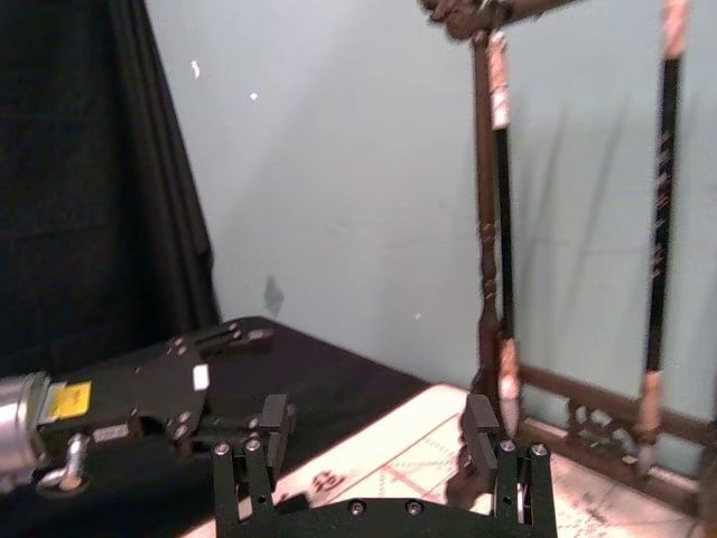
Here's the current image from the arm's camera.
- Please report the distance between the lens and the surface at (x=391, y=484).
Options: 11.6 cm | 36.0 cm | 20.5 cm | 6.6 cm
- 36.0 cm
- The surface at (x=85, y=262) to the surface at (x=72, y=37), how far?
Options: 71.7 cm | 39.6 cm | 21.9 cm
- 39.6 cm
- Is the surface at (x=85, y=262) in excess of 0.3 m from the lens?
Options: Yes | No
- Yes
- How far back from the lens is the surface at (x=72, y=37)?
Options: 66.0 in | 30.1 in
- 30.1 in
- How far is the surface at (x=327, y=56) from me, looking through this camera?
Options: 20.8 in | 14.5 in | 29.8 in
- 20.8 in
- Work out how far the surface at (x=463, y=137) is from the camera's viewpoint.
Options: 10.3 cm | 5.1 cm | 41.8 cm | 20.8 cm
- 41.8 cm
